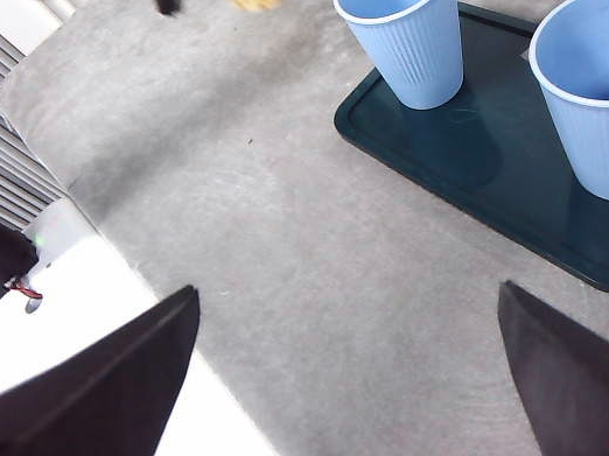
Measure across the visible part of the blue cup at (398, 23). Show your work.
Physical span ≈ 7.4 cm
Opposite edges: (350, 28), (457, 18)
Span in the image = √((457 − 350)² + (28 − 18)²) = 107 px
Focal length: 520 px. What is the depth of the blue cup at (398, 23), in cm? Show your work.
Distance from the camera = focal length × physical span ÷ span in the image = 520 × 7.4 ÷ 107 = 36.0 cm
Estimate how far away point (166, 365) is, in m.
0.104
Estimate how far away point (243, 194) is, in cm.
44.9
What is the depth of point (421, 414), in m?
0.300
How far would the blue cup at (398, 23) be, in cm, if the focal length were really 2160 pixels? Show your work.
Distance from the camera = focal length × physical span ÷ span in the image = 2160 × 7.4 ÷ 107 = 149.4 cm
